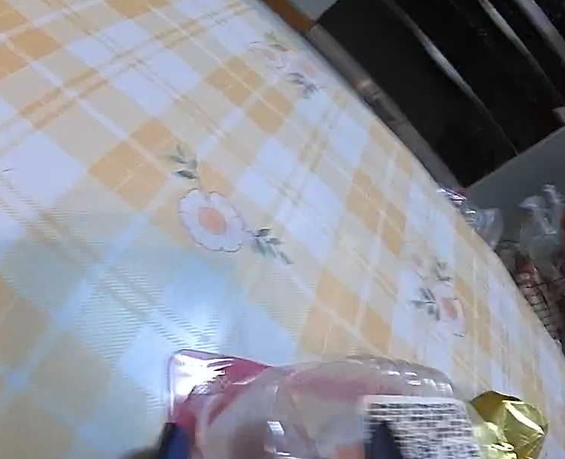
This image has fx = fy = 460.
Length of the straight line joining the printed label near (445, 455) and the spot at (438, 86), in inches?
Straight line: 69.8 in.
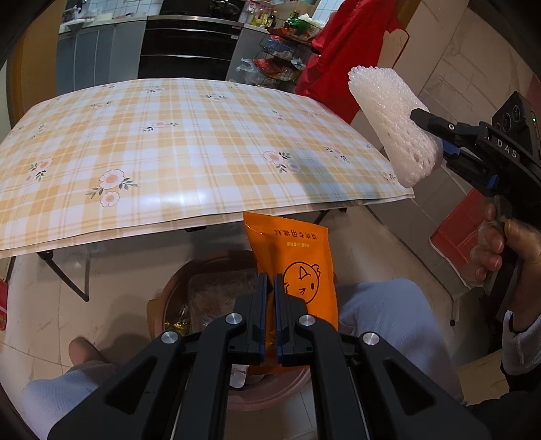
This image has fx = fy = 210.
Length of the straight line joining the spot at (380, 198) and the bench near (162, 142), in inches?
Straight line: 17.8 in.
